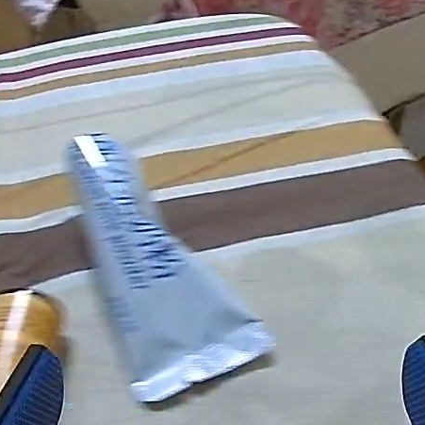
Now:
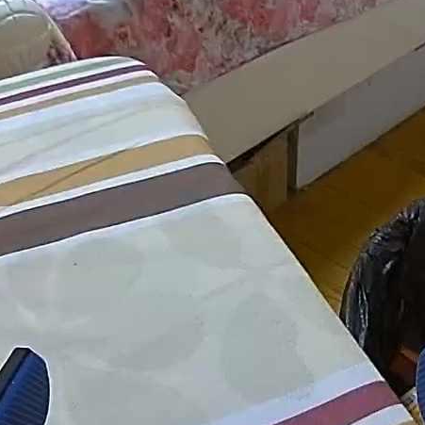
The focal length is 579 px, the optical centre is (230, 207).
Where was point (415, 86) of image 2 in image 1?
out of view
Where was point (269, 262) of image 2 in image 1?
out of view
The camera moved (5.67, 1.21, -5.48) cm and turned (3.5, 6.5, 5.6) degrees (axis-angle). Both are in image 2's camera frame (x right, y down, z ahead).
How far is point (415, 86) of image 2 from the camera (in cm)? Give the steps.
In image 1: out of view, so can't triangulate
Depth by eye ≈ 146.1 cm
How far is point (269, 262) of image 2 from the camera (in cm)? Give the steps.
In image 1: out of view, so can't triangulate
Depth by eye ≈ 25.2 cm
